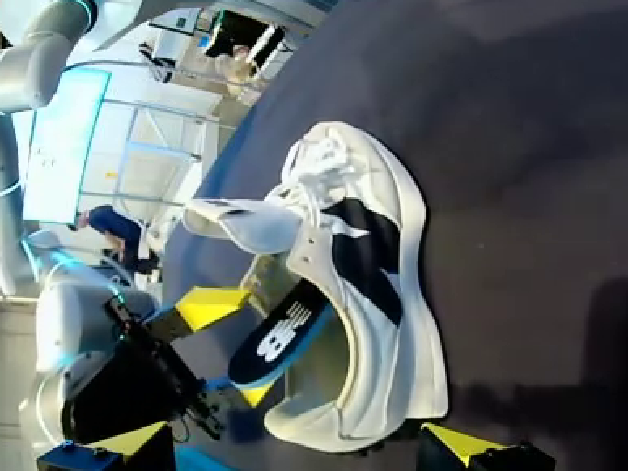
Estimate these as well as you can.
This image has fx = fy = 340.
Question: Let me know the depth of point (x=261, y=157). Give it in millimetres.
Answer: That's 543mm.

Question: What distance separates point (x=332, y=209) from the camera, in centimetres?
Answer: Maybe 25.2cm.

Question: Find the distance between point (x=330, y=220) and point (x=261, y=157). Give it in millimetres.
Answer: 337mm

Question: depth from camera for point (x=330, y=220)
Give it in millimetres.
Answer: Estimated at 242mm.

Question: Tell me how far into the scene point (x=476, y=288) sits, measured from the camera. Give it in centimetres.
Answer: Maybe 21.8cm.

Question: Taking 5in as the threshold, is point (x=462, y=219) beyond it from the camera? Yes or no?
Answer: yes

